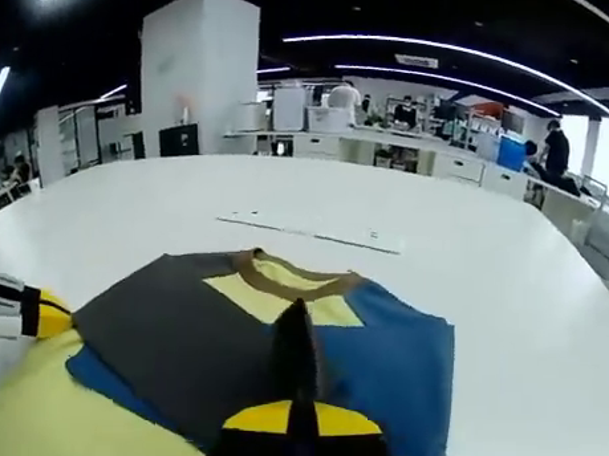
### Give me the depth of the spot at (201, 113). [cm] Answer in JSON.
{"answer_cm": 241.7}

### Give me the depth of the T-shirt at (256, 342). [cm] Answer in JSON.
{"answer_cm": 20.0}

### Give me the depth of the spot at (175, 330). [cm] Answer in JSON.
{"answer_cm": 20.5}

